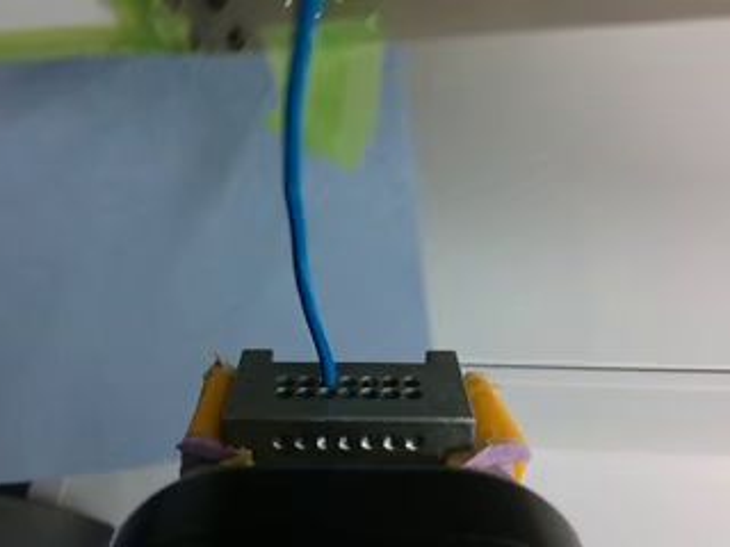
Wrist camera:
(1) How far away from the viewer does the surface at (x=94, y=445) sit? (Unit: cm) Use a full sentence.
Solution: Along the camera's viewing axis, the surface at (x=94, y=445) is 78.2 centimeters out.
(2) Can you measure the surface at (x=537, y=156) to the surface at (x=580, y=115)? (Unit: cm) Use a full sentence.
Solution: A straight line from the surface at (x=537, y=156) to the surface at (x=580, y=115) would be 5.5 centimeters long.
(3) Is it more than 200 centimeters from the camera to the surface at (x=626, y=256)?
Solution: no
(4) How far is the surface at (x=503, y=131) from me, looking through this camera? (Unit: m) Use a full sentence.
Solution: Relative to the camera, the surface at (x=503, y=131) sits at a depth of 0.693 meters.
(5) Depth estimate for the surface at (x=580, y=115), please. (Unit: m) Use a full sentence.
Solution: From the lens, the surface at (x=580, y=115) is about 0.686 meters away.
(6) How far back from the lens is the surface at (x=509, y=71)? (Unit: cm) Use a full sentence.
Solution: From the viewpoint of this photo, the surface at (x=509, y=71) is 65.3 centimeters away.
